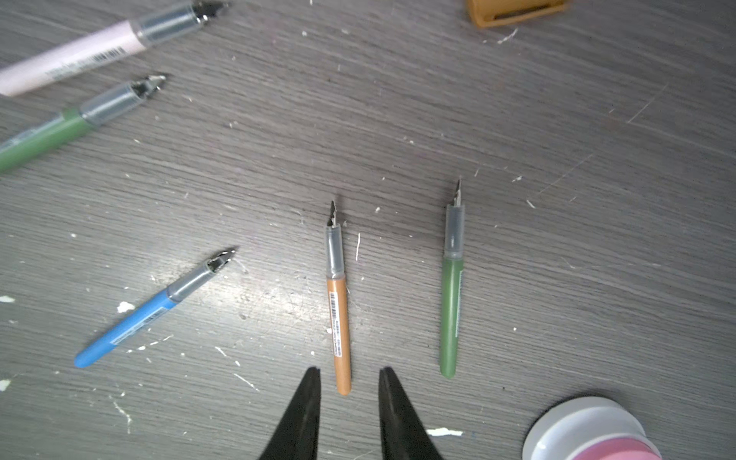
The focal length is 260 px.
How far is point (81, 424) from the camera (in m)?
0.183
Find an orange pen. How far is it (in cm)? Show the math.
Position in the image: (338, 311)
Opposite edges: (330, 210), (345, 395)
Span in pixels = √((345 - 330)² + (395 - 210)²) = 186 px
Actual span ≈ 11.8 cm
Distance = focal length · actual span / span in pixels = 260 · 11.8 / 186 = 16.5 cm
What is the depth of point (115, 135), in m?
0.144
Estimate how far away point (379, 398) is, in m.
0.095
